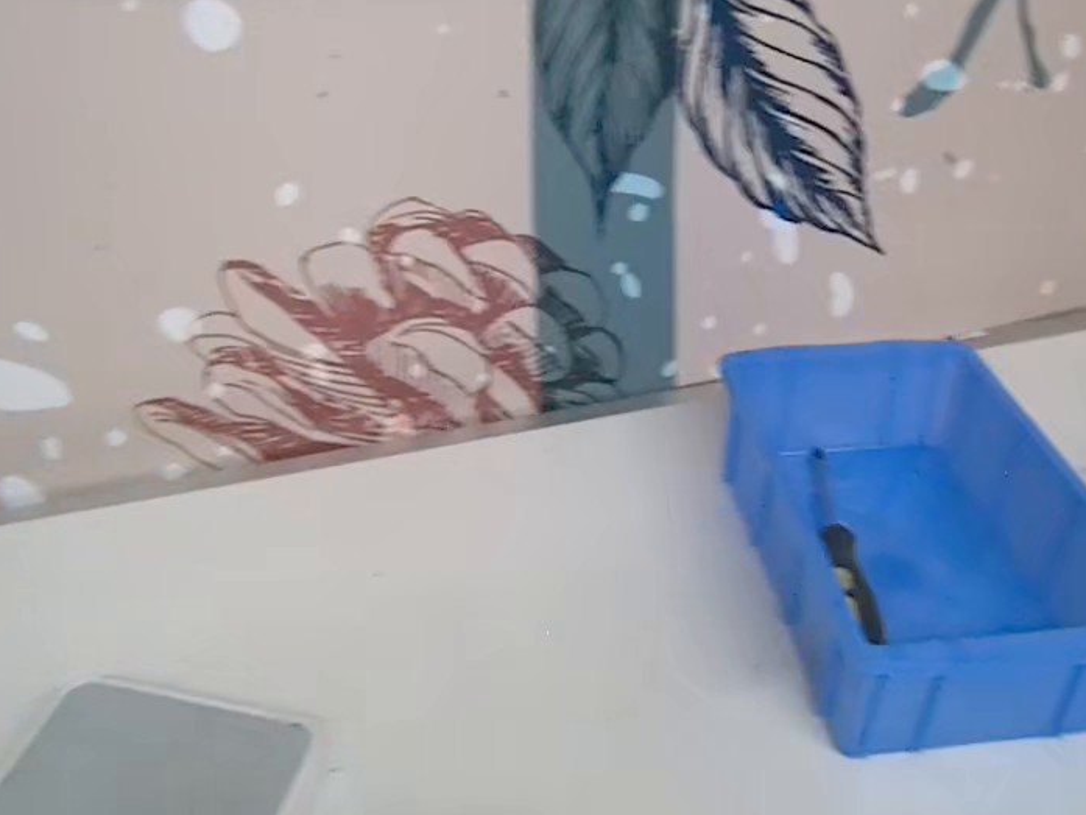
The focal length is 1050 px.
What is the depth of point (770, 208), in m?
0.617
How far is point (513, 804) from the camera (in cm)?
38.6
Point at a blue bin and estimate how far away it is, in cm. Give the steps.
Location: (987, 553)
Edge pixels: (876, 343), (1034, 736)
Apparent span = √((1034 − 876)² + (736 − 343)²) = 424 px
Physical span ≈ 20.4 cm
Depth = focal length × physical span ÷ apparent span = 1050 × 20.4 ÷ 424 = 50.5 cm
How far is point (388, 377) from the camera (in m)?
0.585
